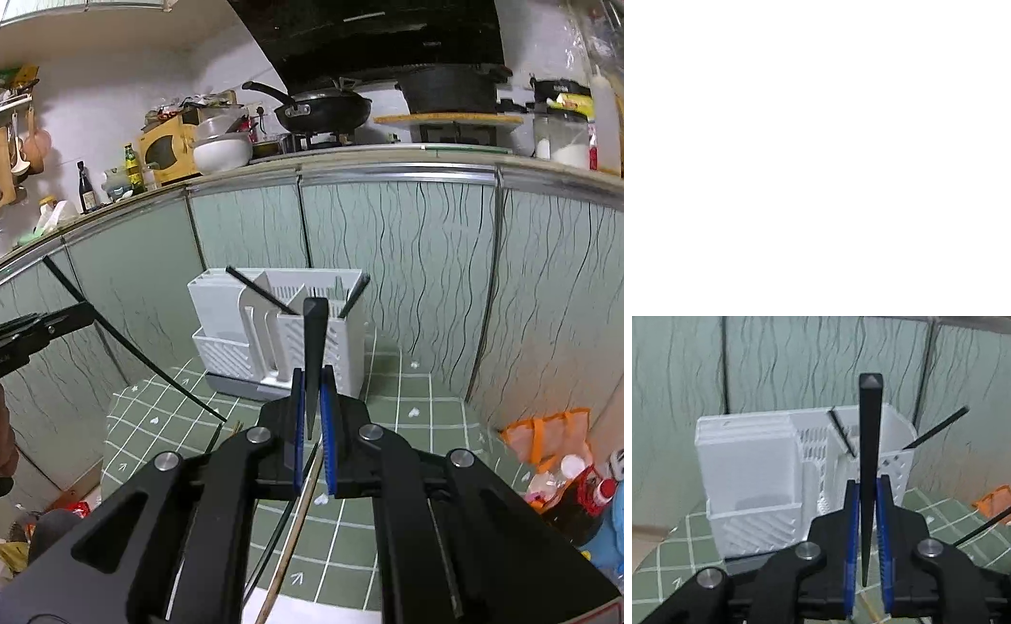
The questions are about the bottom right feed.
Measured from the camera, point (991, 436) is 31 inches away.
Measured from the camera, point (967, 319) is 23 inches away.
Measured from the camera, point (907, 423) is 14 inches away.
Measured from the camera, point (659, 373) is 24 inches away.
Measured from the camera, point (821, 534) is 4 inches away.
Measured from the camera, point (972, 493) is 36 inches away.
